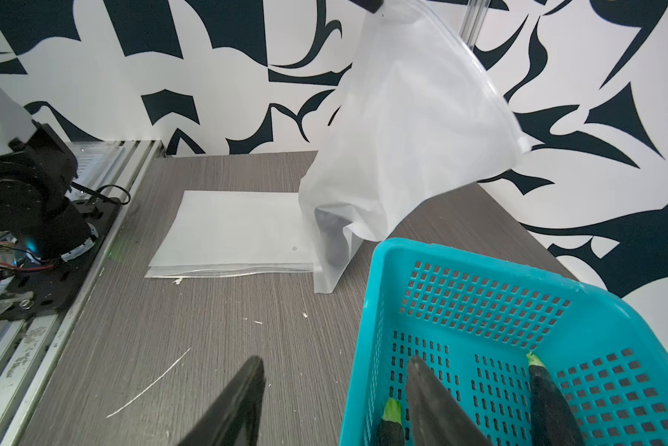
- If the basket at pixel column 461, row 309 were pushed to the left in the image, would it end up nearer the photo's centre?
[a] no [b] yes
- b
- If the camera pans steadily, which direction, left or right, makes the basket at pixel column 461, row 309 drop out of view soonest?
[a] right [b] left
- b
